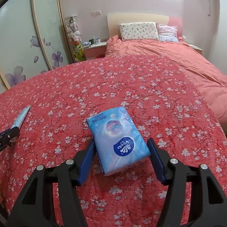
Depth-wise, the blue tissue pack located at x=117, y=137 exceeds the spot at pixel x=167, y=175 by 4.4 cm.
Depth-wise, the spot at pixel x=58, y=60 exceeds the spot at pixel x=56, y=119 by 130.3 cm.
Depth-wise, the spot at pixel x=66, y=56 exceeds the rumpled pink duvet located at x=201, y=69 by 102.3 cm.
Depth-wise, the spot at pixel x=127, y=74 exceeds the spot at pixel x=163, y=125 by 10.1 cm.
The distance separating the spot at pixel x=127, y=74 and the rumpled pink duvet located at x=201, y=69 is roughly 100.0 cm.
The straight-line distance between the blue tissue pack located at x=117, y=137 and the spot at pixel x=163, y=125 is 7.5 cm.
